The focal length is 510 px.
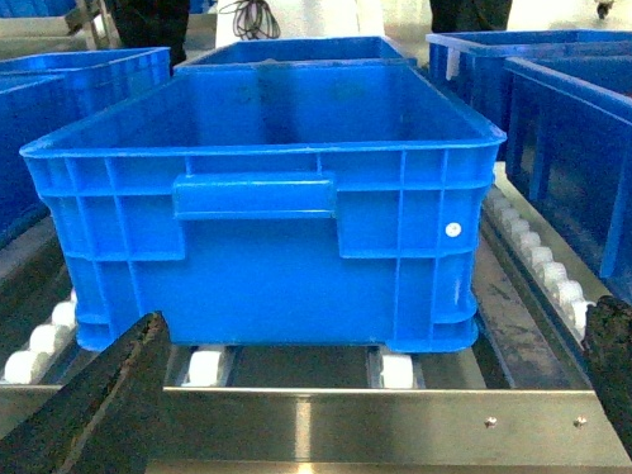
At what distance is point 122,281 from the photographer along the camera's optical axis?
359 millimetres

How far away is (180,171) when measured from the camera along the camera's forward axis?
12.70 inches

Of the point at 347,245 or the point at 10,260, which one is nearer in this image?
the point at 347,245

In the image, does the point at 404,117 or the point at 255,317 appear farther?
the point at 404,117

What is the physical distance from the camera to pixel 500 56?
719 mm

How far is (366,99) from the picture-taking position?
70.7 cm

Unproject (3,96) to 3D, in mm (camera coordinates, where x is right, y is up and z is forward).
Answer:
(-376, 169, 595)

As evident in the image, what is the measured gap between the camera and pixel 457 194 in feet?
1.07

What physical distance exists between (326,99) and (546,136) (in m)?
0.29

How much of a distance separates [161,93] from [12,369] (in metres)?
0.33

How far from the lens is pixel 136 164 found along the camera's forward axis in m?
0.32

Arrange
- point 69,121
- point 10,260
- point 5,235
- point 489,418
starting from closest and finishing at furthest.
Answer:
point 489,418 < point 10,260 < point 5,235 < point 69,121

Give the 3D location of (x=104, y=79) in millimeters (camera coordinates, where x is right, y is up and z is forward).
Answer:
(-354, 264, 833)

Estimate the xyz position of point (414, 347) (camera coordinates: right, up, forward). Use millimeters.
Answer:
(72, -81, 371)

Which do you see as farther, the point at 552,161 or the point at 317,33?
the point at 317,33

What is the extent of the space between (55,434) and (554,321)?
48.3 cm

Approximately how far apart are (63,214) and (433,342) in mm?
279

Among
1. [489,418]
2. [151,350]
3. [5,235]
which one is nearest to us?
[151,350]

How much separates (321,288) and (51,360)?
0.24 meters

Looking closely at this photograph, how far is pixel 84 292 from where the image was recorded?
371mm

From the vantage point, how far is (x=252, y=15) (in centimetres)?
148.4

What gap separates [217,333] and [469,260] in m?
0.19

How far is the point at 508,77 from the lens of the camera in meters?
0.72
